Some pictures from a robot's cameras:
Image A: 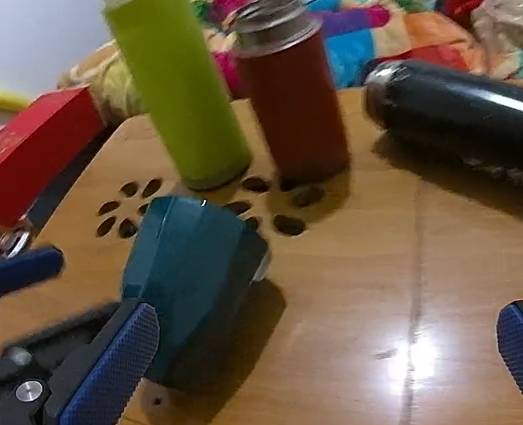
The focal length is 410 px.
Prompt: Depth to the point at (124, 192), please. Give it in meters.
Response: ~0.372 m.

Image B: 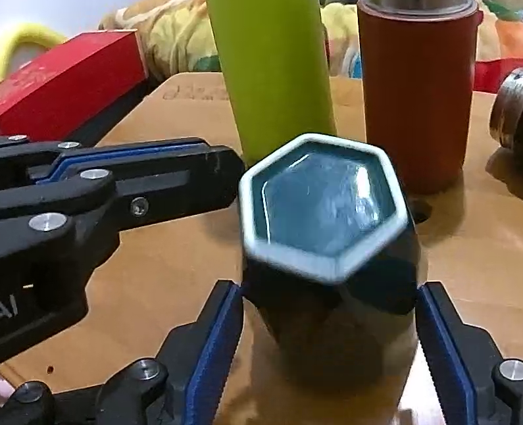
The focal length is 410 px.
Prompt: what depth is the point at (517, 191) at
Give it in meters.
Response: ~0.202 m.

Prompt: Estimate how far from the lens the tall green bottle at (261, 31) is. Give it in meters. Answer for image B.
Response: ~0.188 m.

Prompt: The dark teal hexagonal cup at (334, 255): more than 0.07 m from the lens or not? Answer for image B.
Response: Yes.

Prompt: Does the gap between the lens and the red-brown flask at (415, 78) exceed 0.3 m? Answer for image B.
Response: No.

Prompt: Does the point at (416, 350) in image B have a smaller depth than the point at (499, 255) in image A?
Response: Yes.

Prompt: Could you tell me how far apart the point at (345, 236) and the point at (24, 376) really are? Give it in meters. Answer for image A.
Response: ~0.192 m.

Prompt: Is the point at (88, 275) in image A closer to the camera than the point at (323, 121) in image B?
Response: No.

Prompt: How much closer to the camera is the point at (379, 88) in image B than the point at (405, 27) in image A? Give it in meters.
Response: 0.318 m.

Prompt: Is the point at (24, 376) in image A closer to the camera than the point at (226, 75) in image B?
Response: Yes.

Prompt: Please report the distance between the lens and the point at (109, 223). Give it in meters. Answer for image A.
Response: ~0.345 m.

